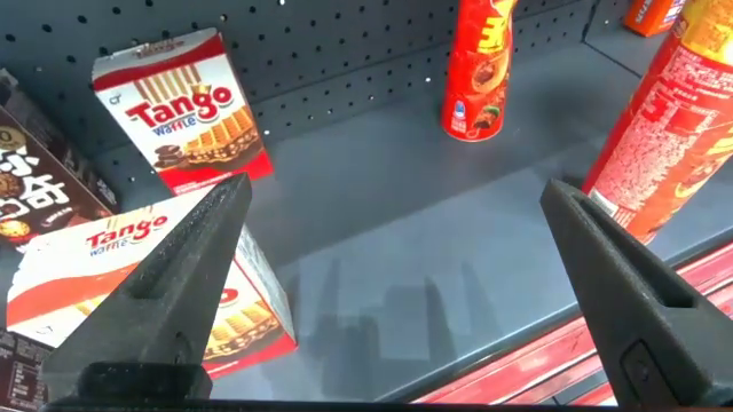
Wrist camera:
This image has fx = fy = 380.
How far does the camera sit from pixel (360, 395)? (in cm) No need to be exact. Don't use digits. Twenty-six centimetres.
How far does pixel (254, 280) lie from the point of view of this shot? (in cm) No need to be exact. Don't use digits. Twenty centimetres.
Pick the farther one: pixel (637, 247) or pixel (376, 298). Pixel (376, 298).
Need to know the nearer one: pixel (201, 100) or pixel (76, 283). Pixel (76, 283).
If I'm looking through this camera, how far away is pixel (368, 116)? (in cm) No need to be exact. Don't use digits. Forty-four centimetres.
